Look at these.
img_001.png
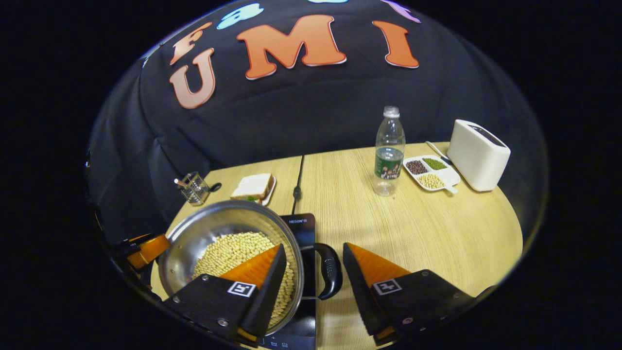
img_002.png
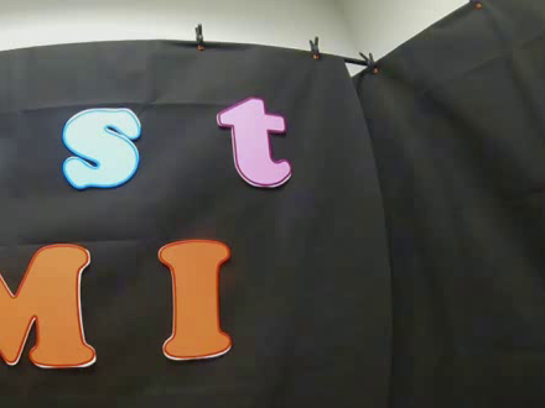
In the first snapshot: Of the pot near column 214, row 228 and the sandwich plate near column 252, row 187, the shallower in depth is the pot.
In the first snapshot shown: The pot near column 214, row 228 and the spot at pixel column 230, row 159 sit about 49.6cm from each other.
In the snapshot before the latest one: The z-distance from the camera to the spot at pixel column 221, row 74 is 37.6cm.
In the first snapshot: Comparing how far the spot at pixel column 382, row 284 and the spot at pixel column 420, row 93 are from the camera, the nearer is the spot at pixel column 382, row 284.
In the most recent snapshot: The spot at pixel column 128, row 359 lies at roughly 74.1cm from the camera.
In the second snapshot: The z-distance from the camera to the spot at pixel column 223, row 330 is 84.9cm.
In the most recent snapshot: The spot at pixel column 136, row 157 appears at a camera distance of 89.8cm.
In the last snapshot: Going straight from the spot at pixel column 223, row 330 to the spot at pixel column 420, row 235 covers 59.6cm.
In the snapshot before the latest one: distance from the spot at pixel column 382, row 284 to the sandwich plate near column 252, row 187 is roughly 36.8cm
